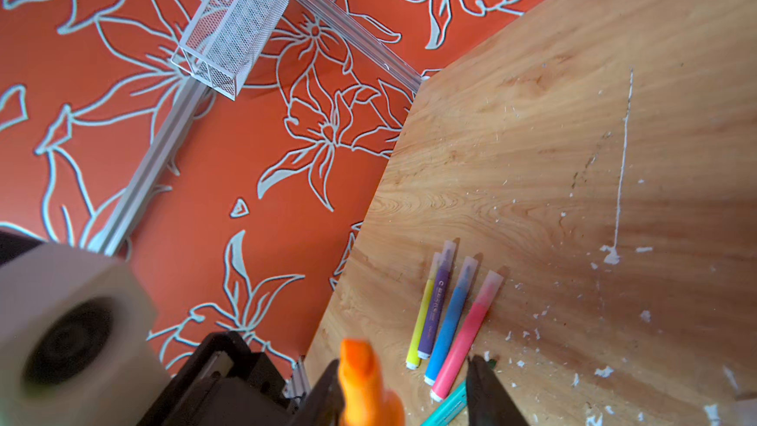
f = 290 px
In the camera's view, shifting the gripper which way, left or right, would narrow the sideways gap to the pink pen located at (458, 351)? Right
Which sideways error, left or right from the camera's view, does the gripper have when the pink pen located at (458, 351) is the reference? Left
